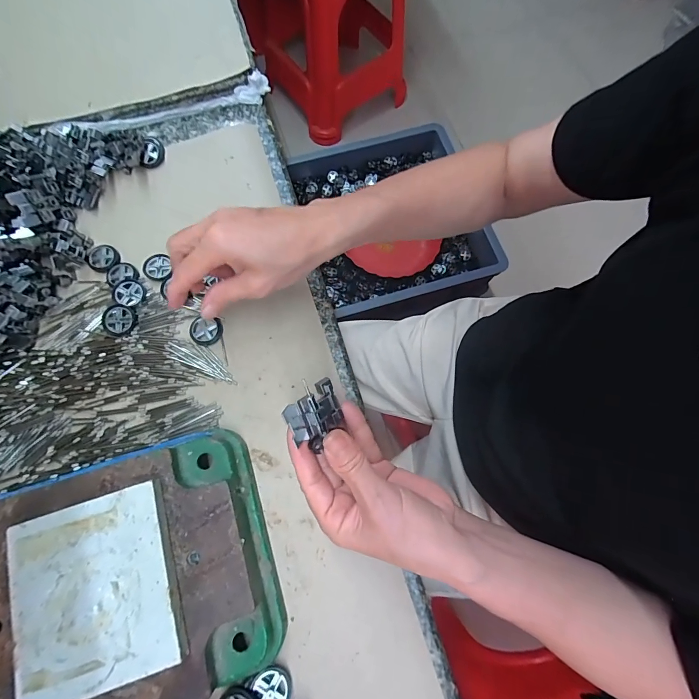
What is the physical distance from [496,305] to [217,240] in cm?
41.0

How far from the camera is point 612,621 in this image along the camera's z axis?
0.236m

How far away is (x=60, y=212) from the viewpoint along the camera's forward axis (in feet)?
1.110

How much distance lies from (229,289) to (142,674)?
9.71 inches

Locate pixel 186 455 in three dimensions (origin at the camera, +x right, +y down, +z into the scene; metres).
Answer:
(-0.122, 0.079, 0.266)

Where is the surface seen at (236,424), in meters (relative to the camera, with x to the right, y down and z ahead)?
(-0.096, 0.063, 0.302)

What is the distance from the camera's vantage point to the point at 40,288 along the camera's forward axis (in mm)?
313

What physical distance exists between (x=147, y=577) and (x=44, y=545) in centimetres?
6.9

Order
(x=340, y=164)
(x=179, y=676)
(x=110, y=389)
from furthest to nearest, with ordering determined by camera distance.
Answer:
(x=340, y=164), (x=110, y=389), (x=179, y=676)

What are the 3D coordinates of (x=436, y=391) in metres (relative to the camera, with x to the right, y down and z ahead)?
(0.119, 0.057, 0.487)

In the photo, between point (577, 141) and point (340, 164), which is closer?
point (577, 141)

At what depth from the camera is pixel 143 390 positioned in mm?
306

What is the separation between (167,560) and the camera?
228mm

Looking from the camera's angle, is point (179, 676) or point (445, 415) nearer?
point (179, 676)

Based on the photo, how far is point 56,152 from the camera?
0.335m

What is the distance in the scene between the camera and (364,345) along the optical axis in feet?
1.771

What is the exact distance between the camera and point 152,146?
36.7cm

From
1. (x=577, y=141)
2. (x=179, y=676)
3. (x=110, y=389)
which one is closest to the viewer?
(x=179, y=676)

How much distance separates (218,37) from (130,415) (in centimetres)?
62.5

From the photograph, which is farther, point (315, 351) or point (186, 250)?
point (315, 351)

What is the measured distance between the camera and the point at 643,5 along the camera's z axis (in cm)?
142.0

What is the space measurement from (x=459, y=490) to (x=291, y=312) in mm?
322

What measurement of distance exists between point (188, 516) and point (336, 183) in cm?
81.2
